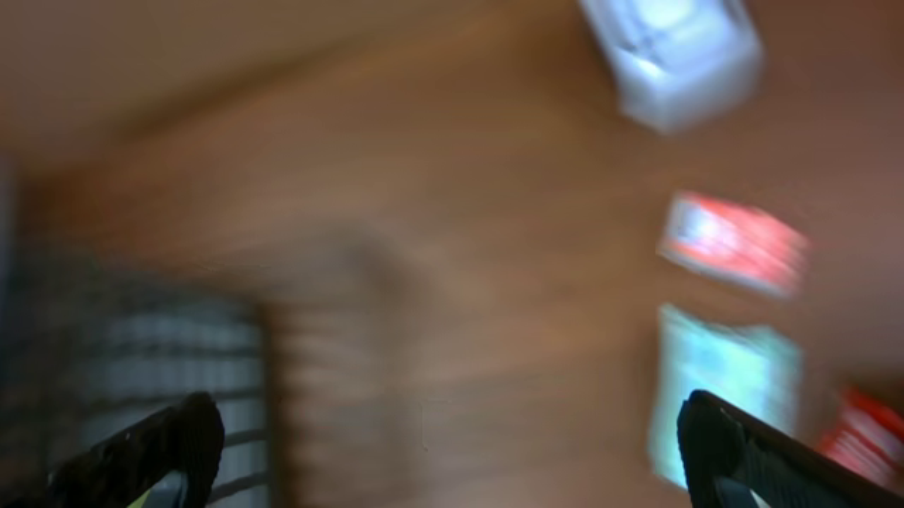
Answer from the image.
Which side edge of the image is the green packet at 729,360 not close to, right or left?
left
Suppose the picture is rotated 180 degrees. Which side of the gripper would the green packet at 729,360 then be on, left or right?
left
